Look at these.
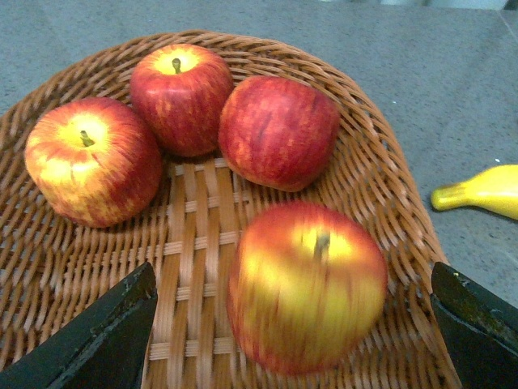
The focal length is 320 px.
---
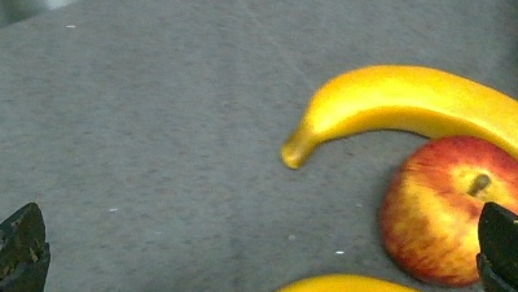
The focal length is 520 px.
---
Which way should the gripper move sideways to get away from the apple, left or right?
left
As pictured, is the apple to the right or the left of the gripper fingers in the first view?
left
